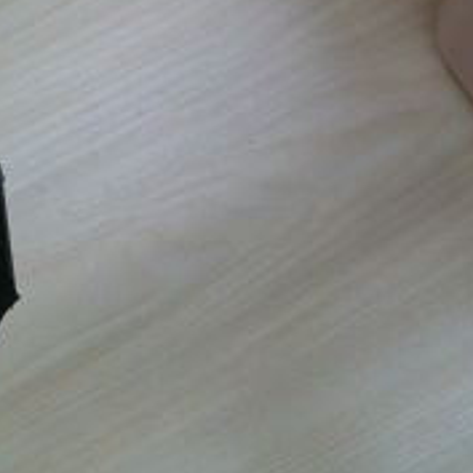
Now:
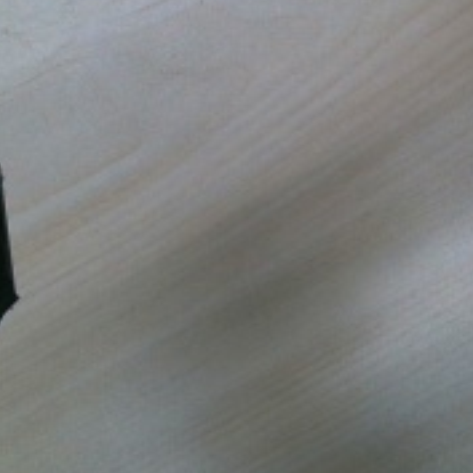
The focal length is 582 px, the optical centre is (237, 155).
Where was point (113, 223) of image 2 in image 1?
[131, 351]
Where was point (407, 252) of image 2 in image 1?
[340, 382]
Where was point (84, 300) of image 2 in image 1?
[106, 409]
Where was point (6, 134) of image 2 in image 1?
[60, 284]
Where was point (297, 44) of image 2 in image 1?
[265, 227]
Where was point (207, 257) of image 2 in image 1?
[196, 380]
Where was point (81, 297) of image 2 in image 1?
[104, 406]
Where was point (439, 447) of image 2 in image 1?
out of view
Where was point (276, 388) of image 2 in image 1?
out of view
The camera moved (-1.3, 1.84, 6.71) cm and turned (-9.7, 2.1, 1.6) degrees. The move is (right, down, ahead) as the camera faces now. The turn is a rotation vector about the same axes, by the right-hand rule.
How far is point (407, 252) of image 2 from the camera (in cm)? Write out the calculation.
In image 1: (340, 382)
Lens distortion: small
With the camera's turn undone = (340, 382) rotated by (9.7, -2.1, -1.6) degrees = (318, 271)
Disparity in x = 318 − 407 = -89 px
Pixels from centre = 318 − 237 = 81 px
Depth = (focal length × move right − pixels from centre × move ahead) / disparity = (582 × (-1.3) − 81 × 6.71) / (-89) = (-756.6 − 543.51) / (-89) = -1300.11 / (-89) = 14.6 cm
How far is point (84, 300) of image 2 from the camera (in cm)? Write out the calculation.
In image 1: (106, 409)
Lens distortion: small
With the camera's turn undone = (106, 409) rotated by (9.7, -2.1, -1.6) degrees = (97, 304)
Disparity in x = 97 − 84 = 13 px
Pixels from centre = 97 − 237 = -140 px
Depth = (focal length × move right − pixels from centre × move ahead) / disparity = (582 × (-1.3) − (-140) × 6.71) / 13 = (-756.6 − (-939.4)) / 13 = 182.8 / 13 = 14.1 cm
